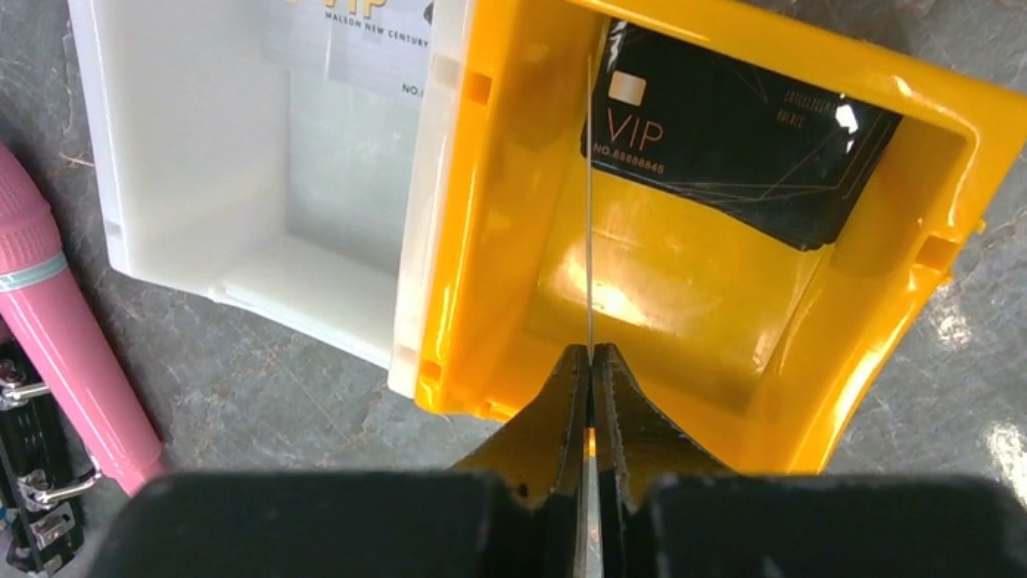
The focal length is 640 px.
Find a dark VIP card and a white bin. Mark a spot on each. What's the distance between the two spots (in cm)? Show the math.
Dark VIP card: at (728, 133), depth: about 19.8 cm
White bin: at (167, 103), depth: about 20.4 cm
Offset across the image: about 18.1 cm
Depth offset = 20.4 - 19.8 = 0.6 cm
Total distance = sqrt(offset across the image^2 + depth offset^2) = sqrt(18.1^2 + 0.6^2) = 18.1 cm
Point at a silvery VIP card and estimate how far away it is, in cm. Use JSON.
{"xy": [360, 8], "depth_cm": 20.6}
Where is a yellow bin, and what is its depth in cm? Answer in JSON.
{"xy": [920, 280], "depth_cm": 14.1}
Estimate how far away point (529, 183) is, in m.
0.198
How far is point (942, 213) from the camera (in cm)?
13.4
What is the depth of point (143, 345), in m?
0.366
